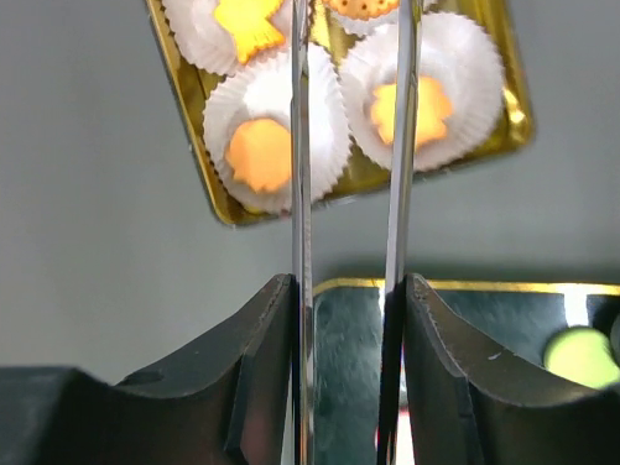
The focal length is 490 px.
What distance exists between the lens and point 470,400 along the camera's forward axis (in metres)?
0.061

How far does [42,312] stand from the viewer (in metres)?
0.348

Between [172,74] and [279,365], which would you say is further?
[172,74]

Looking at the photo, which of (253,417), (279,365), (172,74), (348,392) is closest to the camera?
(253,417)

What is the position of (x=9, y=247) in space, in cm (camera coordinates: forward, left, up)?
(34.2, 20.4, -1.0)

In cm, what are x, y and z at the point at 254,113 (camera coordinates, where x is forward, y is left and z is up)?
(27.9, 3.2, 6.9)

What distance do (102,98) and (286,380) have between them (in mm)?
254

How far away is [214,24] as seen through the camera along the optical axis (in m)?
0.268

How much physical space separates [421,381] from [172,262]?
252 mm

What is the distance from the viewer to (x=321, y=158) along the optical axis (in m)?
0.272

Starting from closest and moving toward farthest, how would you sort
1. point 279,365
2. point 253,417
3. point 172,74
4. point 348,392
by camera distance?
point 253,417
point 279,365
point 172,74
point 348,392

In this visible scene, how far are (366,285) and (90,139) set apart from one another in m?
0.199

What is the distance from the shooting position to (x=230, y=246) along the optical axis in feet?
1.041

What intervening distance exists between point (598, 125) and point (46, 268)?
366 mm

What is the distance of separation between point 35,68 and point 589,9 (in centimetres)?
33.6

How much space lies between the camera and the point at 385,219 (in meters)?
0.299

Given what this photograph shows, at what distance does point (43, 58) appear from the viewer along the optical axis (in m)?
0.311

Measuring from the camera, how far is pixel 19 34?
310 mm

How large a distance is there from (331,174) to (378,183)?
0.027m

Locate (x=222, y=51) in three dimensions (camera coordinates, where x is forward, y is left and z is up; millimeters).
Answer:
(269, 48, 100)

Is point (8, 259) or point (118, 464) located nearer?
point (118, 464)

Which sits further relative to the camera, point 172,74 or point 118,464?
point 172,74

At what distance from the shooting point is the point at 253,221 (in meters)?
0.266
